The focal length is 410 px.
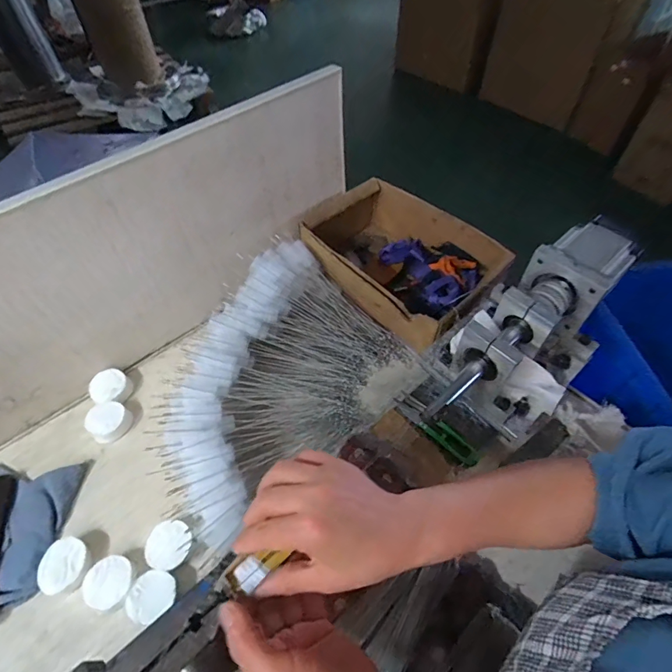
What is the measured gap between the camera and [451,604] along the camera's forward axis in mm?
412

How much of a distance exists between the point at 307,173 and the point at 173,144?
21.7 cm

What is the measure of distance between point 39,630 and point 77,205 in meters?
0.433

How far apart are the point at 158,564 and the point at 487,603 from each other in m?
0.337

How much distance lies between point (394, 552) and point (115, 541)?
0.347 metres

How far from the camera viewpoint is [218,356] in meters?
0.510

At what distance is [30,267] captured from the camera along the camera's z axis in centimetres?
43.6

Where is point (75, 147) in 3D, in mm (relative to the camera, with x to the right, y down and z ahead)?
(-830, -601, 1321)

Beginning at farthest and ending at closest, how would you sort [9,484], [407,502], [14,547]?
[9,484], [14,547], [407,502]

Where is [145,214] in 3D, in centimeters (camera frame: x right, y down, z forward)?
(-22.1, -14.1, 48.1)

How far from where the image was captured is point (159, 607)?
407 millimetres

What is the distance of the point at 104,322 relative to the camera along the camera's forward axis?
0.530 metres

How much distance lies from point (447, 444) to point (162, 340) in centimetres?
42.4

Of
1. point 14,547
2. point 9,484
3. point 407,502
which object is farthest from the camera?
point 9,484

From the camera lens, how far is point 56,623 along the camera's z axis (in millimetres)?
420

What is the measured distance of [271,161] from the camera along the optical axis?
569 mm

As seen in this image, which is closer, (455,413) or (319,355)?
(455,413)

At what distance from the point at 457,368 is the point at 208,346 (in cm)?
30.3

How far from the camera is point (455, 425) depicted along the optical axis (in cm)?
52.0

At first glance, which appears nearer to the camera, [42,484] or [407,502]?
[407,502]

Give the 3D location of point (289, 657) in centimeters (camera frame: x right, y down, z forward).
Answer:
(-2.9, 20.1, 25.9)

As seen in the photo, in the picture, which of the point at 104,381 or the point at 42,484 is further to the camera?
the point at 104,381

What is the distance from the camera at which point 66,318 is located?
1.620ft
